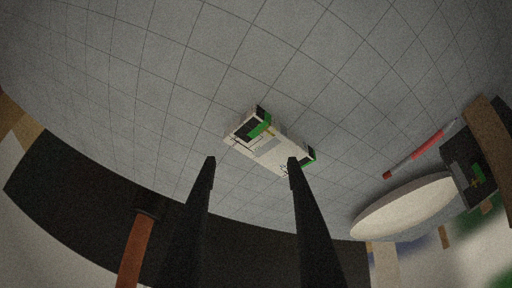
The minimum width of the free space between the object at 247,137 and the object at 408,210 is 6 inches.
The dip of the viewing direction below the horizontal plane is 44 deg.
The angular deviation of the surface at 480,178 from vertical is 0 deg.
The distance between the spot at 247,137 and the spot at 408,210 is 17 inches.
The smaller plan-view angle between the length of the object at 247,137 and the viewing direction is 52 deg.
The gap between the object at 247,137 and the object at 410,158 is 5 inches.
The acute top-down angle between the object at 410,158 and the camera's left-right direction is 58 deg.
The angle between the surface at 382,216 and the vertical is 90 deg.
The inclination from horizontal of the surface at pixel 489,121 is 72 deg.
